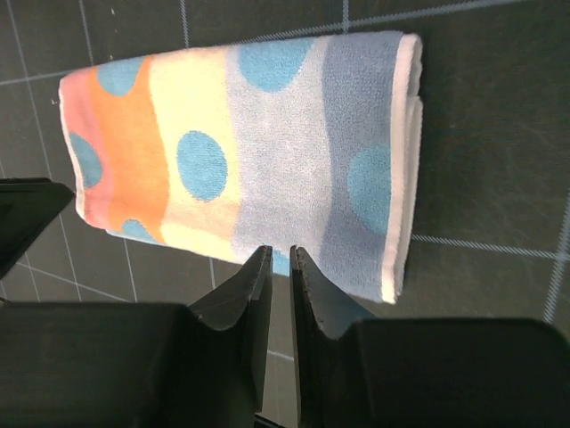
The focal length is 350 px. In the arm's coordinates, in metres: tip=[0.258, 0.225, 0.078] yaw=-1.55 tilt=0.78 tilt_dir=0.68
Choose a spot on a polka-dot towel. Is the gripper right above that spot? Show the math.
Polka-dot towel: at (220, 152)
Going straight down, the gripper lands at: (327, 225)
Offset right in the picture ≈ -0.070 m
Offset up in the picture ≈ 0.035 m
Picture right, in the arm's axes = (cos(yaw), sin(yaw)) = (cos(-1.55), sin(-1.55)) = (0.021, -1.000)
Picture up, in the arm's axes = (-sin(yaw), cos(yaw)) = (1.000, 0.021)
Move = offset right * picture right + offset up * picture up = -0.070 * (0.021, -1.000) + 0.035 * (1.000, 0.021) = (0.034, 0.071) m
Target = tip + move = (0.258, 0.225) + (0.034, 0.071) = (0.292, 0.296) m
Distance to move = sqrt(0.034^2 + 0.071^2) = 0.079 m
Lined up (within 0.02 m)? 0.079 >= 0.02, so no
